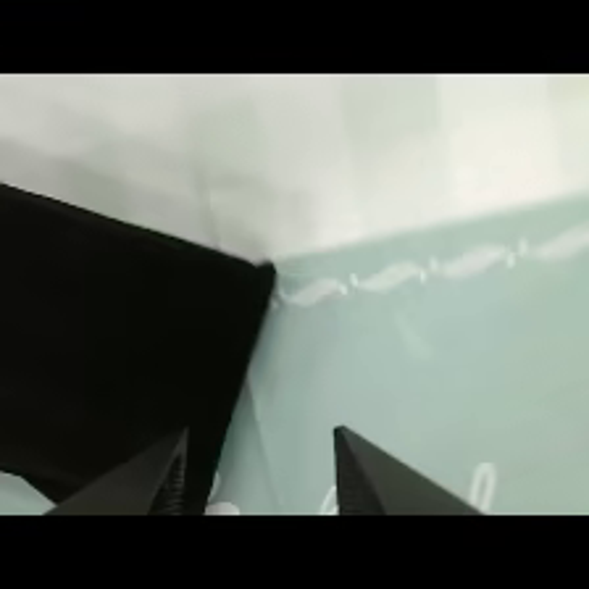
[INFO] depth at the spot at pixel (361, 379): 282 mm.
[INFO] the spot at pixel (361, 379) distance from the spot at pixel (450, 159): 105 mm.
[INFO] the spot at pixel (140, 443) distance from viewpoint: 306 mm.
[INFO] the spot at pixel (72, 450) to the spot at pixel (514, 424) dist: 211 mm.
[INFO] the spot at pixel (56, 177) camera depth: 344 mm.
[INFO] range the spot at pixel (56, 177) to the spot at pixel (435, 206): 211 mm.
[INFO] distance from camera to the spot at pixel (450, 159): 259 mm.
